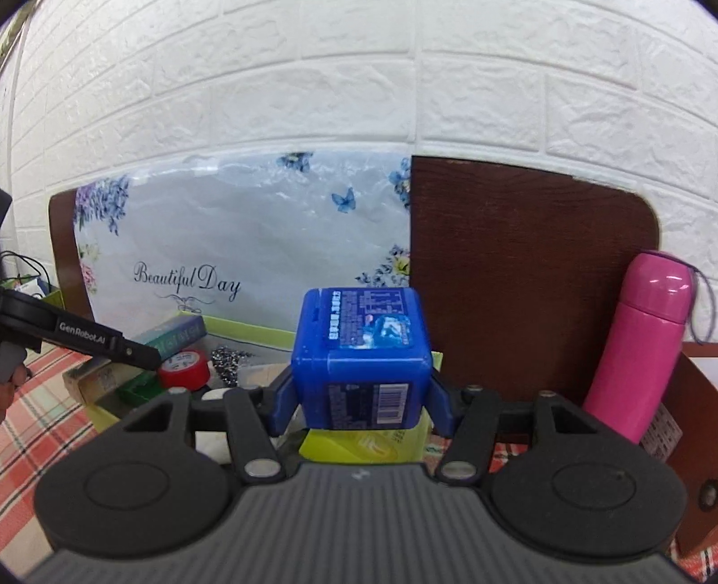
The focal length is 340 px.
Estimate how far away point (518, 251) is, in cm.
22.6
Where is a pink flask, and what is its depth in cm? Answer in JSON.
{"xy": [644, 343], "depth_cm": 16.4}
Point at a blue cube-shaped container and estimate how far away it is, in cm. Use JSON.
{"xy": [362, 353], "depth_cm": 11.4}
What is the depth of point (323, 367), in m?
0.112
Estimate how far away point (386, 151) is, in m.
0.246
